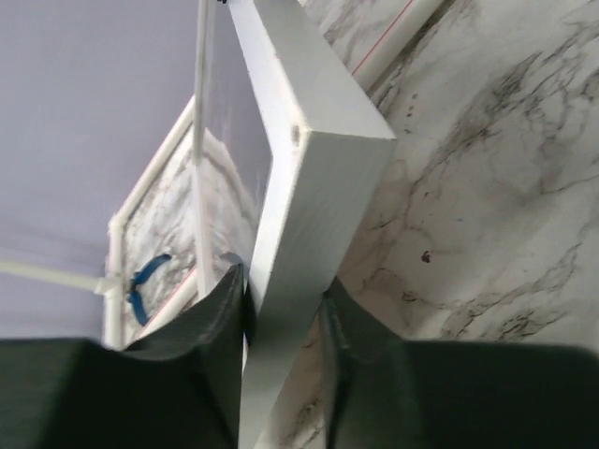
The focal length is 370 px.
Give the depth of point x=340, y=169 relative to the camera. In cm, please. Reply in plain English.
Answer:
The range from the camera to point x=340, y=169 is 8.2 centimeters.
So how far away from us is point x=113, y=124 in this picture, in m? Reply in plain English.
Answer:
Point x=113, y=124 has a depth from the camera of 0.727 meters.
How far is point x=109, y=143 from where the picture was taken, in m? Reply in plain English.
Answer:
From the lens, point x=109, y=143 is about 0.751 meters away.
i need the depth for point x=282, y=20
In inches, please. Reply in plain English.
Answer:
Point x=282, y=20 sits 5.0 inches from the camera.
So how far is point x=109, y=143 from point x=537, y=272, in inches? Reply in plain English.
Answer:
In the real scene, point x=109, y=143 and point x=537, y=272 are separated by 30.9 inches, point to point.
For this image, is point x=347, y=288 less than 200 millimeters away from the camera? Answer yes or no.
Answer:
No
